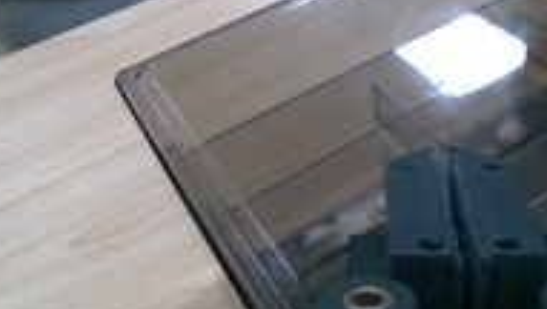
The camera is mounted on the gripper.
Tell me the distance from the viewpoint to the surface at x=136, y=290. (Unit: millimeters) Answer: 259 mm.
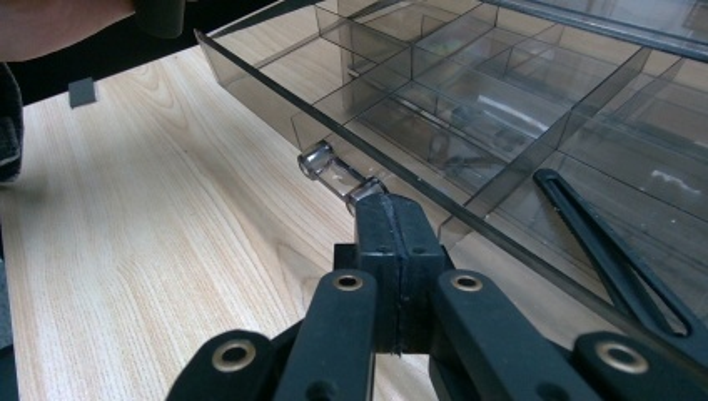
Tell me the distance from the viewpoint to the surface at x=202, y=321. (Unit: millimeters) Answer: 172 mm.
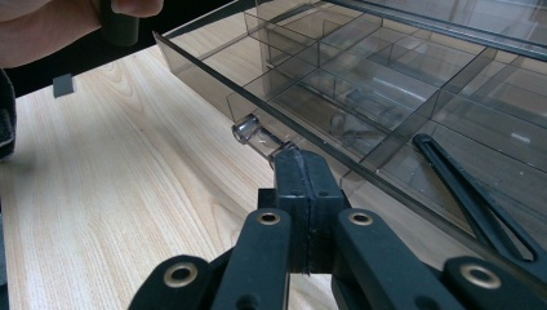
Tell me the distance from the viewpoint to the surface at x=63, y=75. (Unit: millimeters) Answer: 345 mm.
